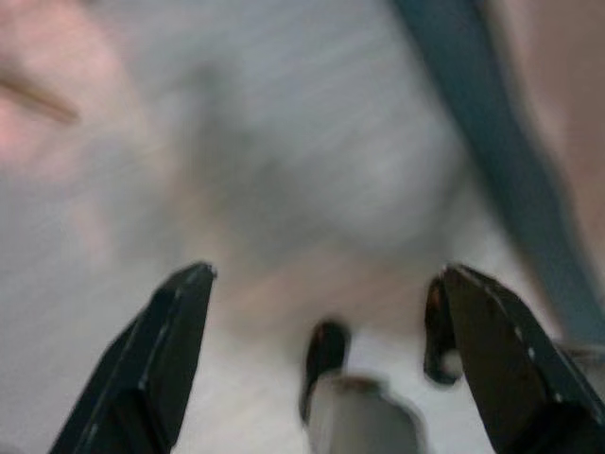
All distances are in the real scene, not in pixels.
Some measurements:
| d(point x=352, y=67, point x=127, y=331) | 0.780 m |
| d(point x=127, y=120, point x=509, y=298) | 0.784 m |
| d(point x=255, y=389, point x=271, y=38) | 0.666 m |
| depth to point x=352, y=67 | 0.767 m |
| depth to point x=271, y=38 | 0.770 m |
| point x=509, y=298 depth value | 0.084 m |
| range to point x=127, y=120 | 0.734 m |
